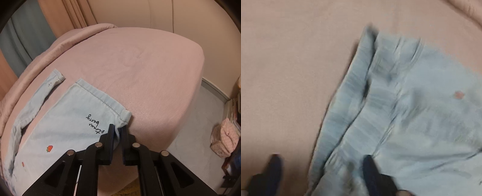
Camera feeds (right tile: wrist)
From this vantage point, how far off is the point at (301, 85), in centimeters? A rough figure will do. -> The point at (301, 85) sits about 21 cm away.
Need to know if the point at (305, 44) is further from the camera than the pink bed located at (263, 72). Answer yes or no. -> yes
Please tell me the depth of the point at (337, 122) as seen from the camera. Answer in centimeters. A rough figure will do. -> 18 cm, roughly.
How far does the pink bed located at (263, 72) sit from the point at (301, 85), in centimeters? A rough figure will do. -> Around 5 cm.
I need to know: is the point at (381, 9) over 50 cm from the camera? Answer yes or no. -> no
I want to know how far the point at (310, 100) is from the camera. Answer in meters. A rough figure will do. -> 0.20 m or so.
